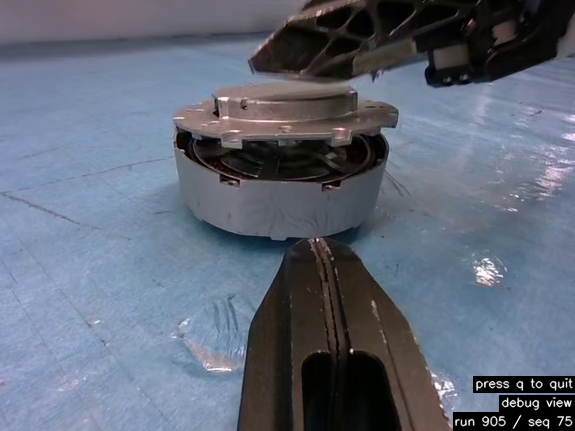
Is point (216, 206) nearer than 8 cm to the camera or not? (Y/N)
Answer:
N
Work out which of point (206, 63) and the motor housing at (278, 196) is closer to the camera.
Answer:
The motor housing at (278, 196)
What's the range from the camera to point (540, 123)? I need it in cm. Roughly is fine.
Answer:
31 cm
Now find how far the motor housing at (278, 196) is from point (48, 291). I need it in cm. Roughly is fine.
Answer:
9 cm
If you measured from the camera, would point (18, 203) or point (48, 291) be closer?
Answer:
Point (48, 291)
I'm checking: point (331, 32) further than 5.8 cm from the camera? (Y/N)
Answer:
Y
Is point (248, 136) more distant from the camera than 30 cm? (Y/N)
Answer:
N
